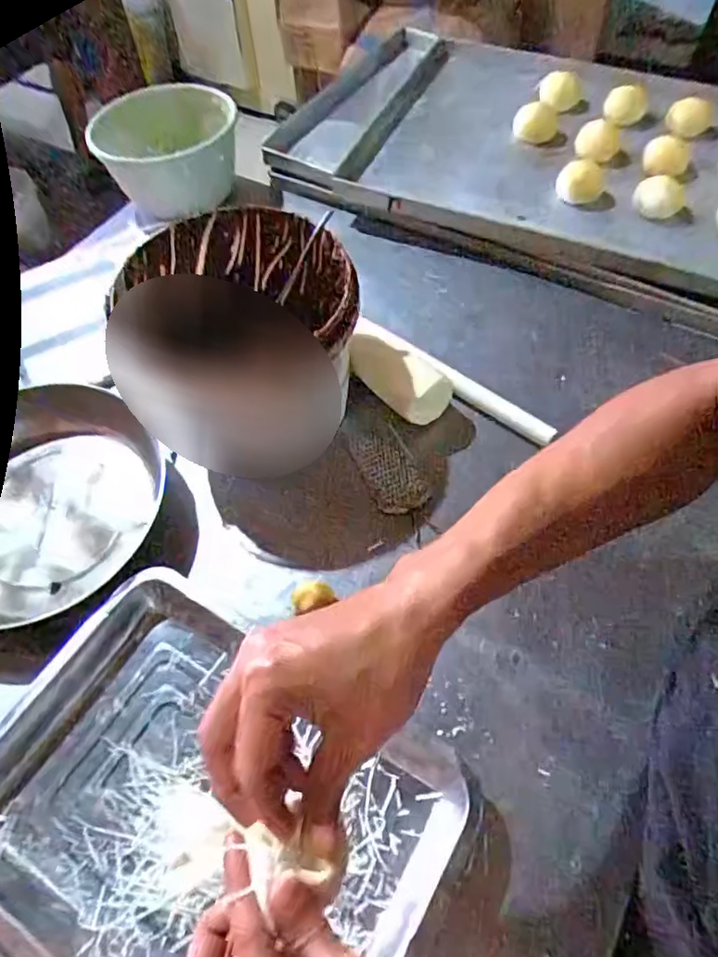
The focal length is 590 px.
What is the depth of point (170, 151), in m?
0.752
